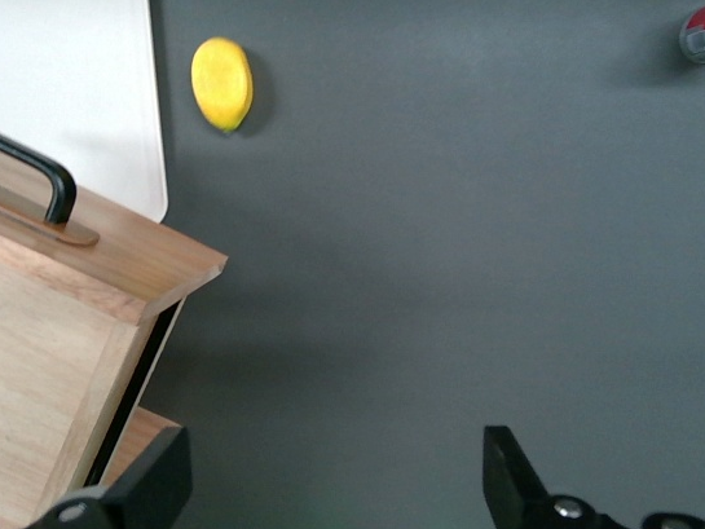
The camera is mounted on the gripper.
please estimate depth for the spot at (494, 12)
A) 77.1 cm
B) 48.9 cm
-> B
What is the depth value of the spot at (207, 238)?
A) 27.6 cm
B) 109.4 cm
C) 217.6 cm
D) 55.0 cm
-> D
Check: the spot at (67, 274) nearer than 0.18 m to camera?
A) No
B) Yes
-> A
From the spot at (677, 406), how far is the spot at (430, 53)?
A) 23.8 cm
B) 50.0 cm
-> B
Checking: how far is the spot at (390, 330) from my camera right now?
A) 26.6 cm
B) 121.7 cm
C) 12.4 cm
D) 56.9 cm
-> D
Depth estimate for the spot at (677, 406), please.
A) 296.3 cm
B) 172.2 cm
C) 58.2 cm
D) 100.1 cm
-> C
